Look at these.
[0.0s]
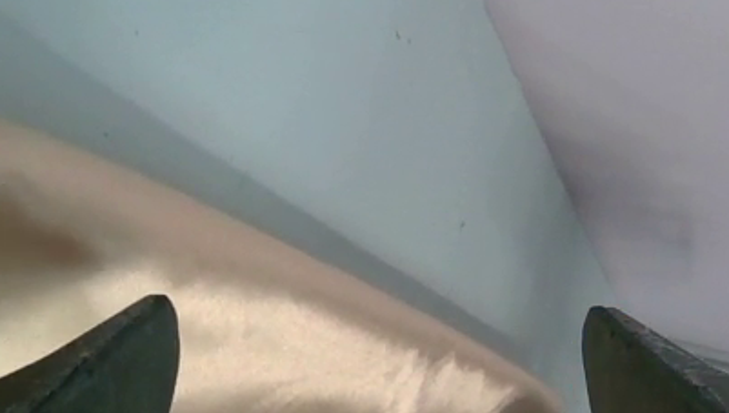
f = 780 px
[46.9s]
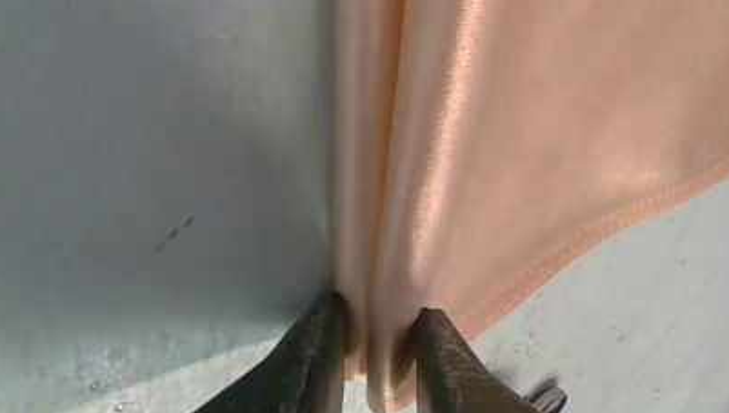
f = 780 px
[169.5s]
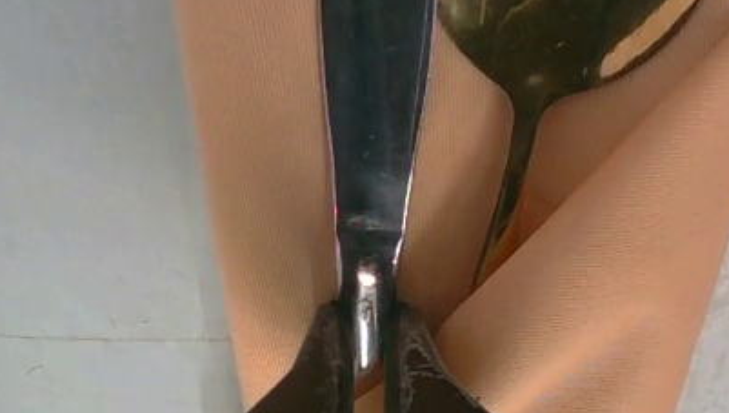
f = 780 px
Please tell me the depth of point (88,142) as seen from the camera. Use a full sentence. From the lens, point (88,142) is about 14.2 centimetres away.
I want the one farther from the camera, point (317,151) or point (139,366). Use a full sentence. For point (317,151) versus point (139,366), the deeper object is point (139,366).
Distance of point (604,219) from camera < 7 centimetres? no
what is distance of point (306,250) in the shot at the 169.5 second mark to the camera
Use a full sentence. Seen from the camera, point (306,250) in the shot at the 169.5 second mark lies at a depth of 13.7 centimetres.
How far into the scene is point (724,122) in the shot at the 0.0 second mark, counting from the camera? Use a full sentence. The range from the camera to point (724,122) in the shot at the 0.0 second mark is 38.8 centimetres.
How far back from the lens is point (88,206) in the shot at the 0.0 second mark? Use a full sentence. From the lens, point (88,206) in the shot at the 0.0 second mark is about 16.4 centimetres away.
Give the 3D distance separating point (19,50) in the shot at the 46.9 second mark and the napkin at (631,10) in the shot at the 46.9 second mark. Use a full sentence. distance from point (19,50) in the shot at the 46.9 second mark to the napkin at (631,10) in the shot at the 46.9 second mark is roughly 11.8 centimetres
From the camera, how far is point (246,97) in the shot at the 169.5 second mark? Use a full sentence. Judging by eye, point (246,97) in the shot at the 169.5 second mark is 12.7 centimetres from the camera.
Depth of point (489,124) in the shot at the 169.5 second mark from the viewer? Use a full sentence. The depth of point (489,124) in the shot at the 169.5 second mark is 12.4 centimetres.
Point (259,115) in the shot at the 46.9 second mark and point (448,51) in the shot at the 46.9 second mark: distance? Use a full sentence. The distance from point (259,115) in the shot at the 46.9 second mark to point (448,51) in the shot at the 46.9 second mark is 3.1 centimetres.
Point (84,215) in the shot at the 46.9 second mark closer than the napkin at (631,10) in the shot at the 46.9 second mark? yes
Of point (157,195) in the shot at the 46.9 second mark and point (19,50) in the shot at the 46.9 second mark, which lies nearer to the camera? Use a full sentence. Weighing point (157,195) in the shot at the 46.9 second mark against point (19,50) in the shot at the 46.9 second mark for camera distance, the nearer is point (19,50) in the shot at the 46.9 second mark.
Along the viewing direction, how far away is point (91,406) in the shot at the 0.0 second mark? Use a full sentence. The distance from the camera to point (91,406) in the shot at the 0.0 second mark comes out to 10.5 centimetres.
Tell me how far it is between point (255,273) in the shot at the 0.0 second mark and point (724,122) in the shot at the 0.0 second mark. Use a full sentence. Taking depth into account, point (255,273) in the shot at the 0.0 second mark and point (724,122) in the shot at the 0.0 second mark are 27.4 centimetres apart.
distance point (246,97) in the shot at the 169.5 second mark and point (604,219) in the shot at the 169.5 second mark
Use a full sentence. The Euclidean distance from point (246,97) in the shot at the 169.5 second mark to point (604,219) in the shot at the 169.5 second mark measures 6.0 centimetres.
